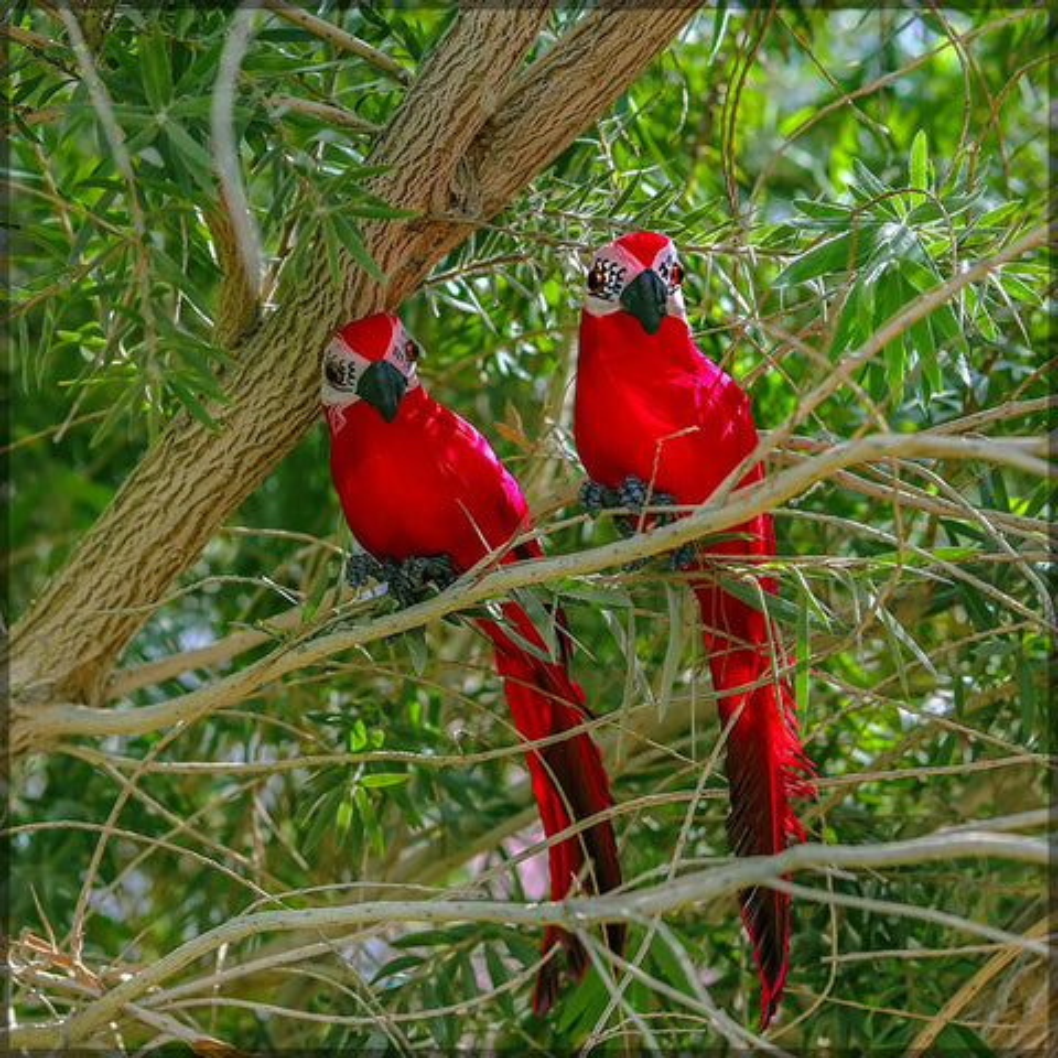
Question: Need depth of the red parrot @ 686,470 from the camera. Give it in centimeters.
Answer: About 135.7 centimeters.

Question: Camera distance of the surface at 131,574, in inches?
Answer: Its depth is about 57.4 inches.

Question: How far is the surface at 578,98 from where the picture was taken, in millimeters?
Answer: The surface at 578,98 sits about 1385 millimeters away.

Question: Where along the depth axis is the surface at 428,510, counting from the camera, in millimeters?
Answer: Looks like 1399 millimeters.

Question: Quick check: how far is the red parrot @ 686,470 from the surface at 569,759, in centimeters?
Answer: Best guess: 20.8 centimeters.

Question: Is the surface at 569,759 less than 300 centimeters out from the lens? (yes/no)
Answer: Yes

